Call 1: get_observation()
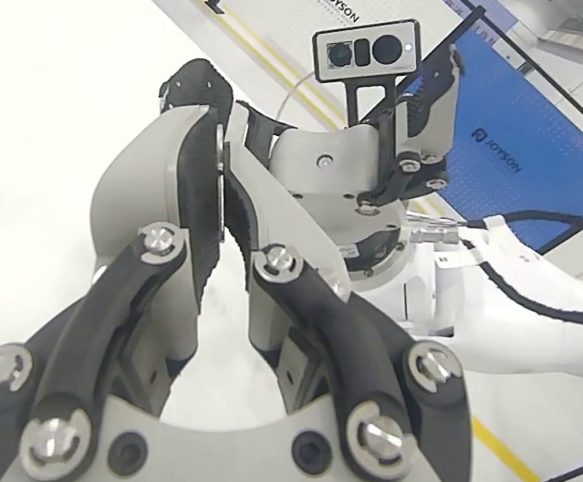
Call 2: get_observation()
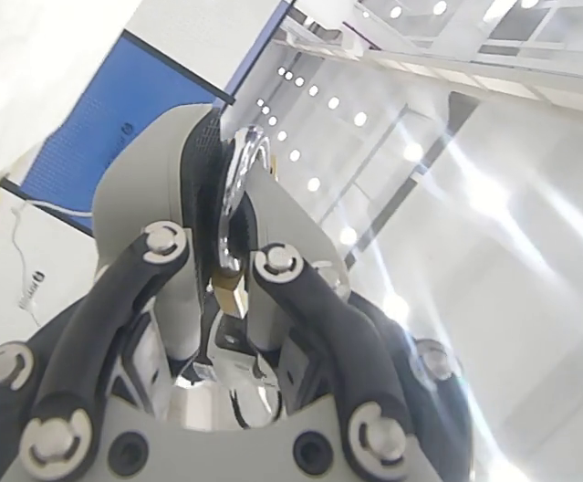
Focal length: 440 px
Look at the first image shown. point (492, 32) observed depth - 2.65 m
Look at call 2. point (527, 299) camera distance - 6.16 m
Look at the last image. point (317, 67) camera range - 10.49 m
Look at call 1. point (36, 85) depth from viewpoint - 0.35 m
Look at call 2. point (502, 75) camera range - 6.63 m
